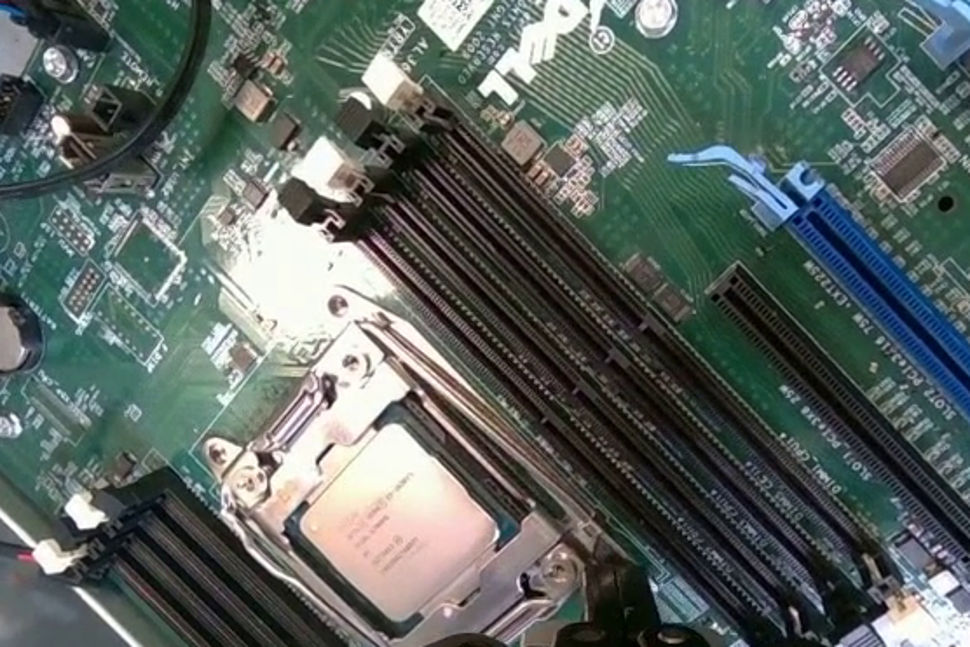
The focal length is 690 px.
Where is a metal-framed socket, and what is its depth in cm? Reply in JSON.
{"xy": [304, 431], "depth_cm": 16.9}
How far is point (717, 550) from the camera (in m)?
0.156
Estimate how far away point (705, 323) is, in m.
0.147
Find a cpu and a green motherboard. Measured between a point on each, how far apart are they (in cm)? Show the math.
Cpu: pixel (396, 518), depth ≈ 16.8 cm
Green motherboard: pixel (574, 91), depth ≈ 14.0 cm
Offset in the image plane ≈ 10.1 cm
Depth offset = 16.8 - 14.0 = 2.8 cm
Total distance = √(offset in the image plane² + depth offset²) = √(10.1² + 2.8²) = 10.5 cm
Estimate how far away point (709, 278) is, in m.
0.145
